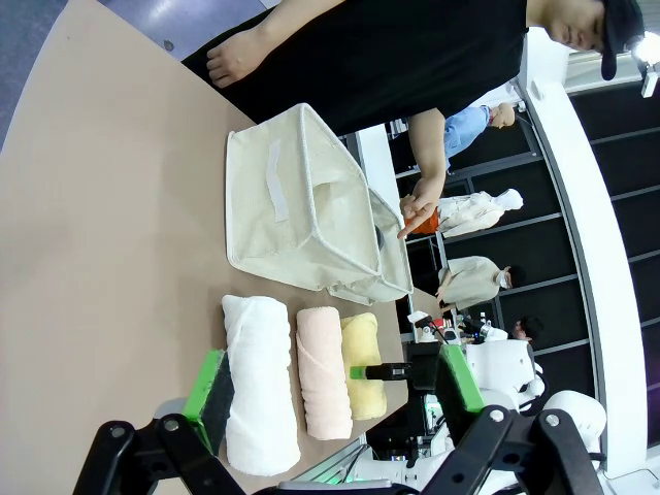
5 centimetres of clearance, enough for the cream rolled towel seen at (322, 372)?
No.
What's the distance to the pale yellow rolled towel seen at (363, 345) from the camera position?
71 centimetres.
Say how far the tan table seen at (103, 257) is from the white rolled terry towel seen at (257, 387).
21 centimetres.
